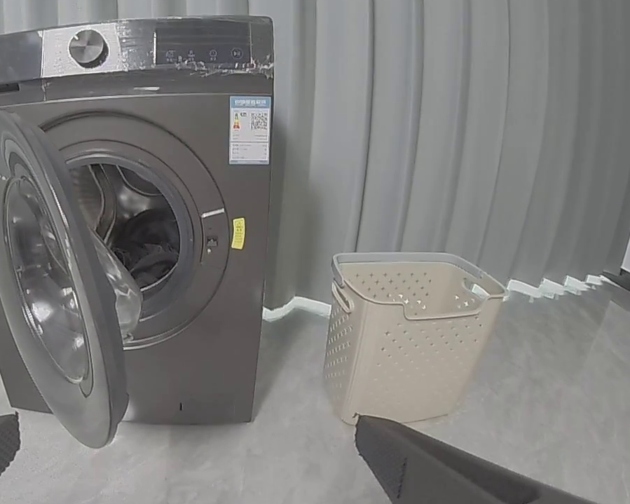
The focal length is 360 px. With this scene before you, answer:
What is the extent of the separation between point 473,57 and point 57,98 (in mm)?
1354

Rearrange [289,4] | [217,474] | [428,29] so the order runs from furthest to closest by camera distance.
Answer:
[428,29]
[289,4]
[217,474]

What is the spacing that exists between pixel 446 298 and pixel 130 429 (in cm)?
89.2

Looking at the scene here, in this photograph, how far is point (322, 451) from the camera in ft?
2.593

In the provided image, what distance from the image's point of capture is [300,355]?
112.3 centimetres

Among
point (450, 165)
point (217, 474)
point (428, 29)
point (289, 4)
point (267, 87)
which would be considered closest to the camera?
point (267, 87)

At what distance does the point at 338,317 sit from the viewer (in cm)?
89.3

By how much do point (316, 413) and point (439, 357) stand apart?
0.324 m

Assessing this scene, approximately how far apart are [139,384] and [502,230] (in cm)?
148.7

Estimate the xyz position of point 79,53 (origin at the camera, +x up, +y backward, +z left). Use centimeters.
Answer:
(31.2, -42.7, 33.7)

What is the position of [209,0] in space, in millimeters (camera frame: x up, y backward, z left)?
(730, -887, 253)

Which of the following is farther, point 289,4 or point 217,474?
point 289,4

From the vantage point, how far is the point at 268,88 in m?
0.552

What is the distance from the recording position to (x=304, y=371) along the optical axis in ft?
3.453

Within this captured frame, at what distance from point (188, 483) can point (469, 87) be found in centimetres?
148.0

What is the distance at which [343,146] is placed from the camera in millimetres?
1225

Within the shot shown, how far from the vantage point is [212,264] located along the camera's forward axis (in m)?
0.638

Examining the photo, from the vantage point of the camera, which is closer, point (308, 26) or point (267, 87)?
point (267, 87)

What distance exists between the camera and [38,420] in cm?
65.1

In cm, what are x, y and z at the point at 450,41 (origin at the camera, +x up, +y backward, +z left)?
(69.7, -118.5, -51.2)

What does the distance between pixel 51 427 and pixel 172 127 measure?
736 millimetres

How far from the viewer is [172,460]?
675mm
